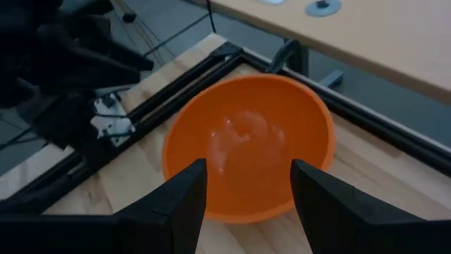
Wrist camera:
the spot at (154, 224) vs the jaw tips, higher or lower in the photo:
Lower.
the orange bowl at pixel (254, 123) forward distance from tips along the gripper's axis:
25.8 cm.
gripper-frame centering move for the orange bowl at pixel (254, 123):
3.3 cm to the right / 6.9 cm down.
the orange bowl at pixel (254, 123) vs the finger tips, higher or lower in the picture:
Higher.
